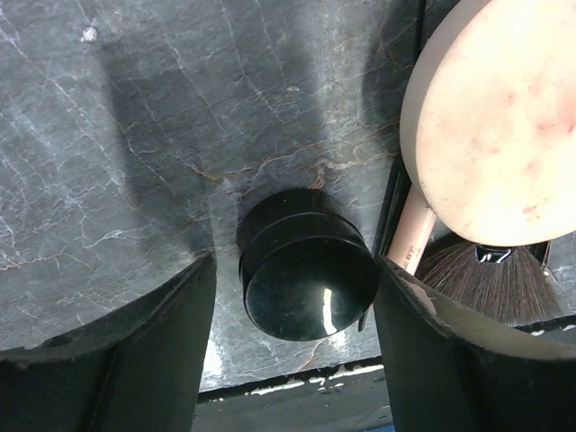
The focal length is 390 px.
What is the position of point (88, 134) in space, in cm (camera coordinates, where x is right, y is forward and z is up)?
(-6.1, 11.9, 2.5)

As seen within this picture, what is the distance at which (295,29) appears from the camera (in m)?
0.114

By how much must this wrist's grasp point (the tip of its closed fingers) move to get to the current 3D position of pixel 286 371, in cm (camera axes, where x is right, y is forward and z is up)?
(-0.2, 4.4, -5.8)

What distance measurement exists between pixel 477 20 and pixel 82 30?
0.103 m

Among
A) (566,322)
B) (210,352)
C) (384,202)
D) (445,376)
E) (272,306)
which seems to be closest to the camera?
(445,376)

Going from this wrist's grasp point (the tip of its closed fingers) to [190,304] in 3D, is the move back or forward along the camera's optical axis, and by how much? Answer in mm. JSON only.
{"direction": "back", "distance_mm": 38}

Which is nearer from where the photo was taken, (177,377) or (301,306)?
(177,377)

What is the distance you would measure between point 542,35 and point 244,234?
0.105 m

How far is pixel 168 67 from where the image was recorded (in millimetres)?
114

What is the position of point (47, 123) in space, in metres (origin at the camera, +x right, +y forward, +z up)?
(-0.071, 0.116, 0.027)

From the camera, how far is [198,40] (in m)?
0.111

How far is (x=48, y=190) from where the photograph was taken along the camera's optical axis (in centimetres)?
12.6

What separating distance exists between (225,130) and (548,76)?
0.094m

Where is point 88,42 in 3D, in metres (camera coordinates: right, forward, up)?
(-0.055, 0.107, 0.047)

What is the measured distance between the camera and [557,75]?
103mm

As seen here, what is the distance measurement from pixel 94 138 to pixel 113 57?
25mm

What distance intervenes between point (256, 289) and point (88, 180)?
0.212ft

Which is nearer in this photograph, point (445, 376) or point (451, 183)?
point (445, 376)

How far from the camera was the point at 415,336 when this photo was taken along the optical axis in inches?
3.61

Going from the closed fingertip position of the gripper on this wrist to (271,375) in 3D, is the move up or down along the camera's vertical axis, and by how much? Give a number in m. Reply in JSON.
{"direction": "down", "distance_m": 0.060}

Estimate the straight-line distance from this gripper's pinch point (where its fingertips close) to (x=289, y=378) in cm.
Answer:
7.9

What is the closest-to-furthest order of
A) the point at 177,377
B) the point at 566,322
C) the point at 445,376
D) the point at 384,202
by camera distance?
1. the point at 445,376
2. the point at 177,377
3. the point at 384,202
4. the point at 566,322

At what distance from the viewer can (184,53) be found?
0.113 m

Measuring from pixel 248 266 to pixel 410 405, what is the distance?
59 mm

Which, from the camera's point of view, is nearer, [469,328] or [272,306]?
[469,328]

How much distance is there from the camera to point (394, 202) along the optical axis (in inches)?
5.88

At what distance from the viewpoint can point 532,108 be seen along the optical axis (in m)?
0.107
